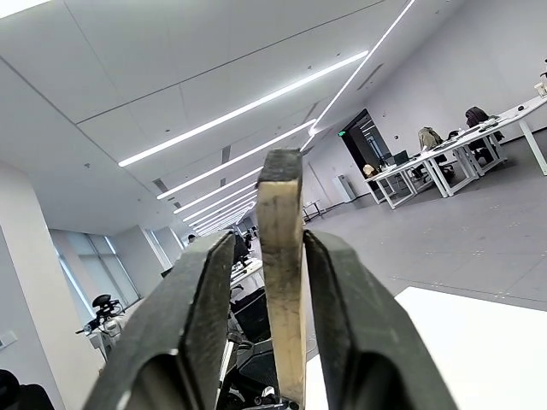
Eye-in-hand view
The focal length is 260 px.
ok so point [506, 320] and point [199, 327], which one is further away from the camera in this shot
Point [506, 320].
For this image, is point [273, 275] less than 50 millimeters away from the camera? Reply YES or NO.
NO.
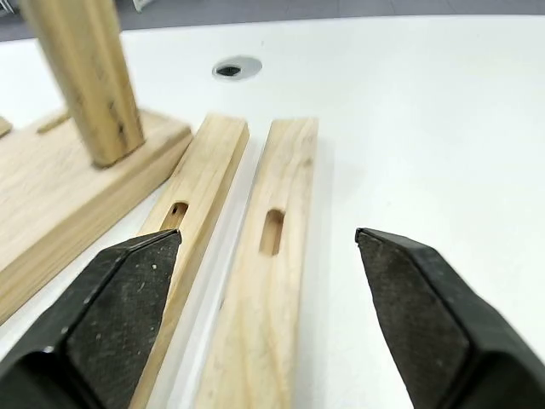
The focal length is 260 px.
ok so point [331, 354] and point [284, 127], which one is further away from the camera in this shot
Point [284, 127].
For this image, is point [395, 244] less than 40 millimeters away from the camera? Reply YES or NO.
NO.
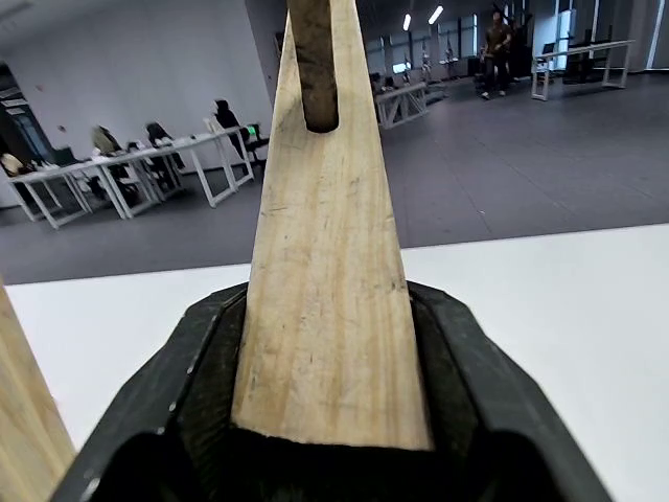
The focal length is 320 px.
ok so point [421, 443] and point [321, 153], which one is further away from the camera in this shot
Point [321, 153].
For this image, is point [417, 317] less than 33 millimeters away from the camera? Reply YES or NO.
NO.
